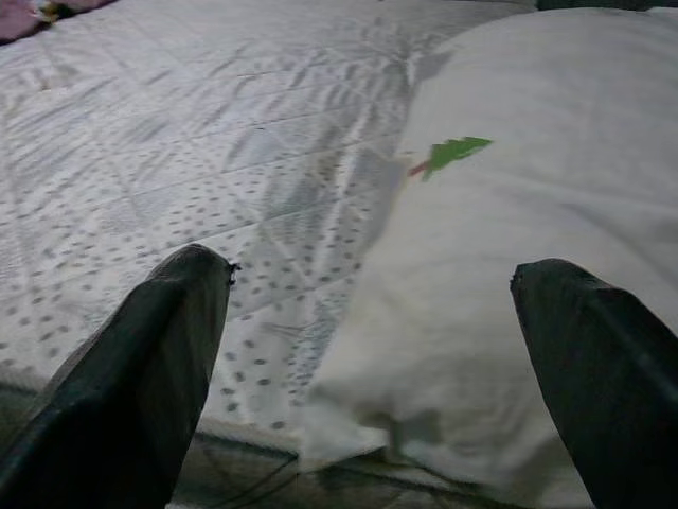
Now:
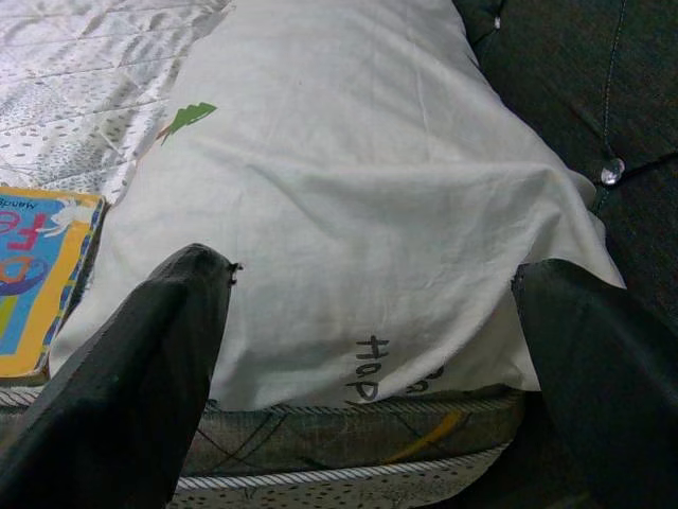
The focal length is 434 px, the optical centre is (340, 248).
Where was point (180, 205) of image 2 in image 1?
[472, 248]
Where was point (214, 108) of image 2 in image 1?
[488, 142]
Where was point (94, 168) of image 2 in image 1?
[312, 205]
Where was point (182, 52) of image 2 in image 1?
[378, 97]
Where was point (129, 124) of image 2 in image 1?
[338, 164]
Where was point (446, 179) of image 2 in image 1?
out of view
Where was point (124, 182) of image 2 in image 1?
[344, 220]
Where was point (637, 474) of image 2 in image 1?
on the gripper
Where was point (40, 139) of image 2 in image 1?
[265, 177]
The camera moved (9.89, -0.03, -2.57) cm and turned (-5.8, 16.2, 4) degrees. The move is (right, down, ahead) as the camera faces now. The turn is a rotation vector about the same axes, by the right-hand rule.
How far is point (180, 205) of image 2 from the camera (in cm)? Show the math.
Same point in image 1: (472, 248)
Lens distortion: small
Corrected for the turn = (472, 248) rotated by (5.8, -16.2, -4) degrees = (344, 200)
Parallax in x = 344 − 180 = 164 px
Pixels from centre = 344 − 340 = 4 px
Depth = (focal length × move right − pixels from centre × move ahead) ÷ parallax = (434 × 9.89 − 4 × (-2.57)) ÷ 164 = (4292.26 − (-10.28)) ÷ 164 = 4302.54 ÷ 164 = 26.2 cm
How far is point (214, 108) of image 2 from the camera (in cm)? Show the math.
Same point in image 1: (488, 142)
Lens distortion: small
Corrected for the turn = (488, 142) rotated by (5.8, -16.2, -4) degrees = (353, 95)
Parallax in x = 353 − 214 = 139 px
Pixels from centre = 353 − 340 = 13 px
Depth = (focal length × move right − pixels from centre × move ahead) ÷ parallax = (434 × 9.89 − 13 × (-2.57)) ÷ 139 = (4292.26 − (-33.41)) ÷ 139 = 4325.67 ÷ 139 = 31.1 cm
